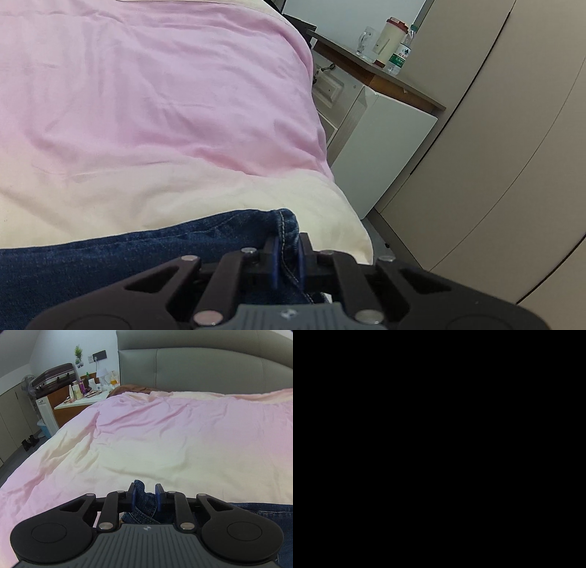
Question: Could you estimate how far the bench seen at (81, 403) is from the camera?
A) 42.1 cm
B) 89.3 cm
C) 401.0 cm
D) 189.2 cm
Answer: B

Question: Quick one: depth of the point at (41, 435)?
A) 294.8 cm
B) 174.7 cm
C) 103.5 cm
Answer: B

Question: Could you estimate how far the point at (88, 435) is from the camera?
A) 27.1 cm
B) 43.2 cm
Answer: B

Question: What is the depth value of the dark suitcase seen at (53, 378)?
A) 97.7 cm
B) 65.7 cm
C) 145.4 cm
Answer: A

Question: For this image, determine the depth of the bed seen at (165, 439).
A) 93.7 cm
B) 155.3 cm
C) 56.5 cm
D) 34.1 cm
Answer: D

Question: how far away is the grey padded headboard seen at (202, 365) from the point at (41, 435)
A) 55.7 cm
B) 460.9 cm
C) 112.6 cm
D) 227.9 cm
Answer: D

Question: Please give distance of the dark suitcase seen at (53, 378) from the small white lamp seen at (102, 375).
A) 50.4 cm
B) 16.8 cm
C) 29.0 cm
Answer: A

